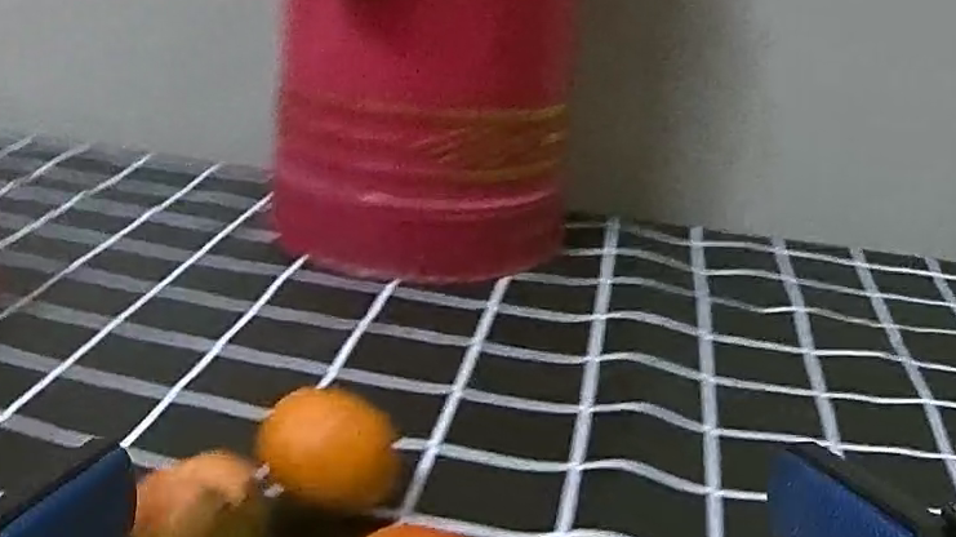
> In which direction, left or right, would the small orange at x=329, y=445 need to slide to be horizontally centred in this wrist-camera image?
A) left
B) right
B) right
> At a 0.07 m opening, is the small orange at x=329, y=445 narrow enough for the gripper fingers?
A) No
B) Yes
B) Yes
